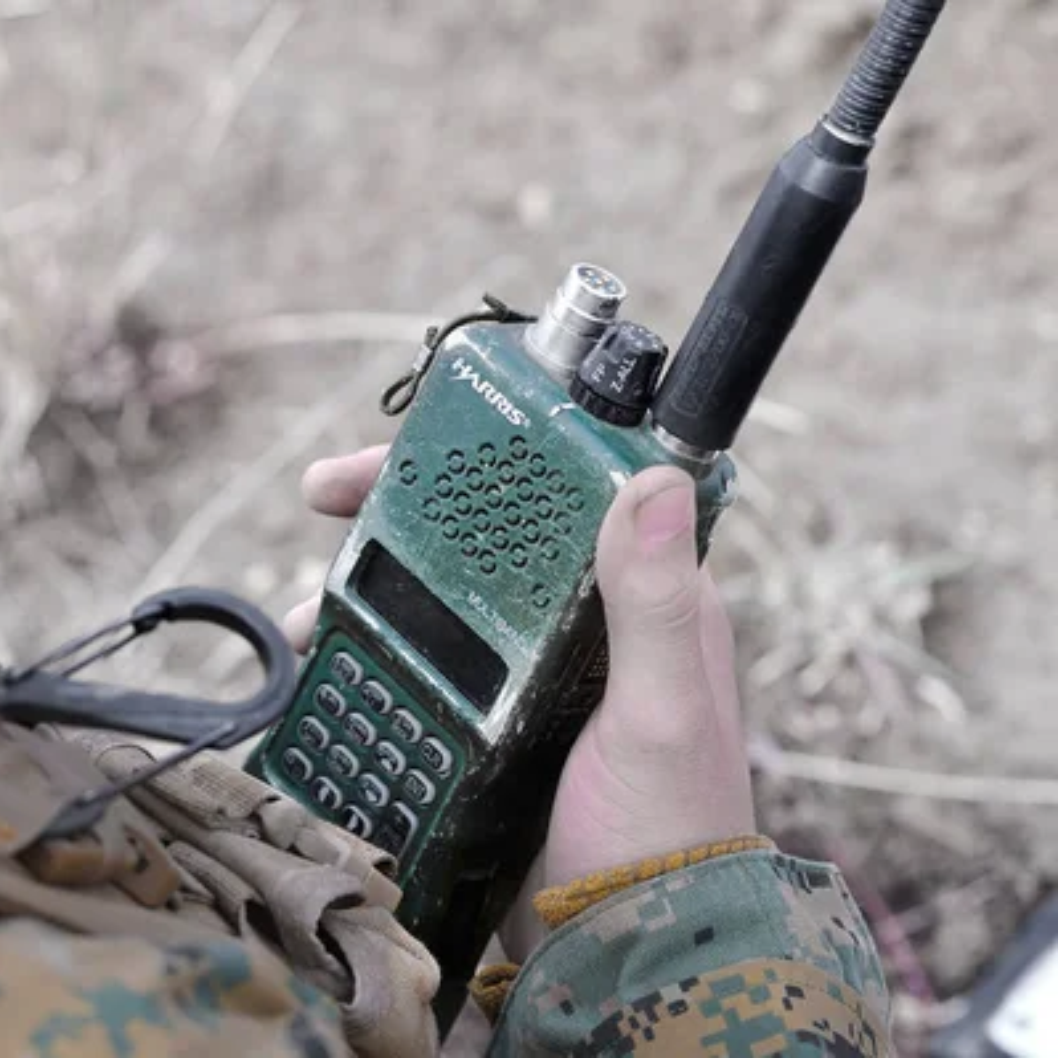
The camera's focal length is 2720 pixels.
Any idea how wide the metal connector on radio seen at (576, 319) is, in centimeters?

2 centimeters.

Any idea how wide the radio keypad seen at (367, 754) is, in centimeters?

4 centimeters.

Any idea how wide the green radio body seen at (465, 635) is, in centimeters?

8 centimeters.

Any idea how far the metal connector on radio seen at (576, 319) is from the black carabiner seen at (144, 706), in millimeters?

204 millimeters.

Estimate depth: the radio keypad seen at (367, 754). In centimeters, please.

84 centimeters.

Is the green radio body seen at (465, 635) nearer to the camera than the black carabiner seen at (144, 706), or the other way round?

The black carabiner.

